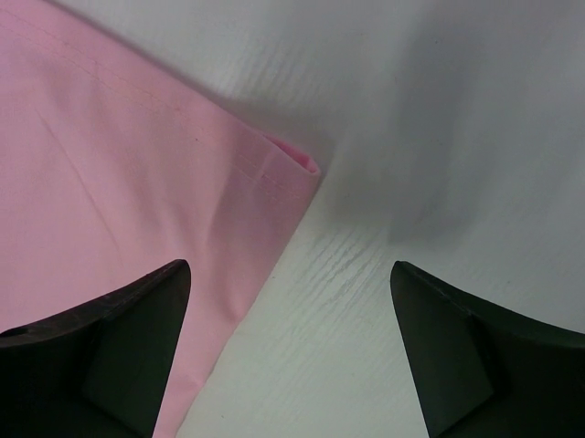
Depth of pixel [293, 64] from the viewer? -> 5.3 inches
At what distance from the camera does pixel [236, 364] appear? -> 8.1 inches
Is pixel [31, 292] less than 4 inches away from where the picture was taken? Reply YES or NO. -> NO
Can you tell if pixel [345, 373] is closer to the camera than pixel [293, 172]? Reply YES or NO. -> NO
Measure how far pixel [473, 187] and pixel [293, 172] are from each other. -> 2.9 inches
